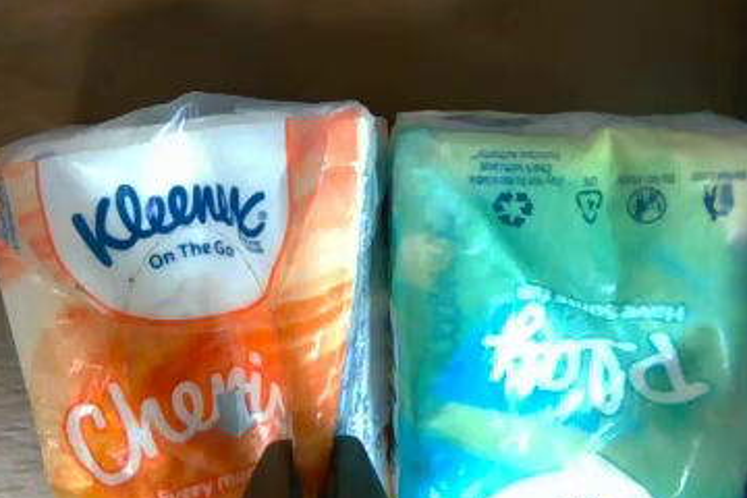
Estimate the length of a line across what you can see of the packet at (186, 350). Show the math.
True size ≈ 4.9 cm
Edges: (17, 350), (368, 350)
Size in pixels = 368 − 17 = 351 px
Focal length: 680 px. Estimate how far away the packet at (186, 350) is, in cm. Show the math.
Distance from the camera = focal length × true size / size in pixels = 680 × 4.9 / 351 = 9.5 cm
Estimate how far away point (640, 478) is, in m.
0.098
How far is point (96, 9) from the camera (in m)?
0.105
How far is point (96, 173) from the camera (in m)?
0.088
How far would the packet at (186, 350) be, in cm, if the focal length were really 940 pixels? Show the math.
Distance from the camera = focal length × true size / size in pixels = 940 × 4.9 / 351 = 13.1 cm
